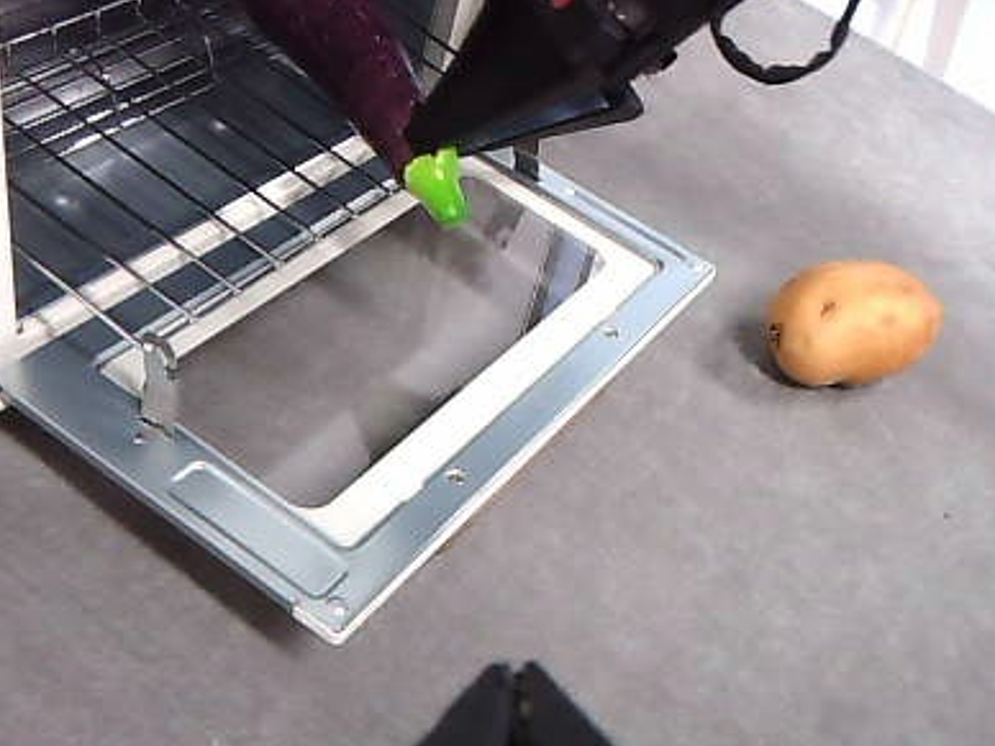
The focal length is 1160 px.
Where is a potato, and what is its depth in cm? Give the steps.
Position in the image: (847, 324)
Endpoints: (767, 327), (941, 317)
Apparent size = √((941 − 767)² + (327 − 317)²) = 174 px
Physical size ≈ 8.7 cm
Depth = focal length × physical size / apparent size = 1160 × 8.7 / 174 = 58.0 cm
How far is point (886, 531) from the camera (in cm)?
55.1
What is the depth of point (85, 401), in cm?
42.2
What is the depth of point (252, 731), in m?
0.406
